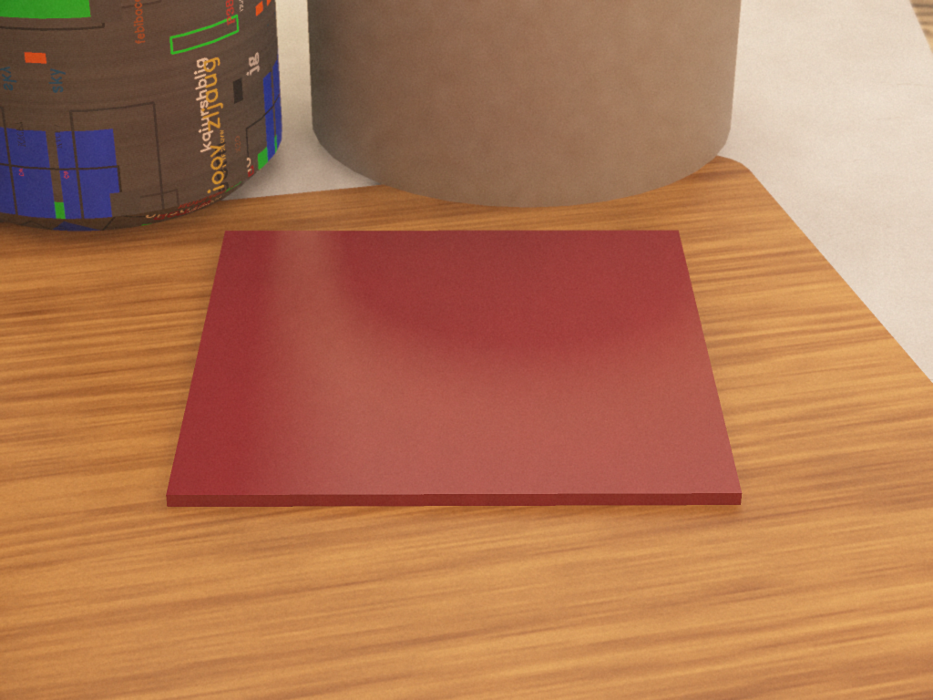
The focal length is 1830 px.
The point at (68, 230) or the tile at (452, 374): which one is farther away from the camera? Reply in plain English. Answer: The point at (68, 230) is deeper.
Is the point at (294, 54) more in the foreground than the point at (417, 57)? Answer: No
Estimate the distance from the camera to the point at (583, 515). Reply in plain English. Answer: Depth: 0.301 m.
From where this photo was taken, how far away is the point at (486, 280)? Reply in plain English. Answer: It's roughly 0.365 m from the lens.
Along the viewing direction, how far away is the point at (47, 223)? Reply in plain English. Answer: The camera is 0.384 m from the point at (47, 223).
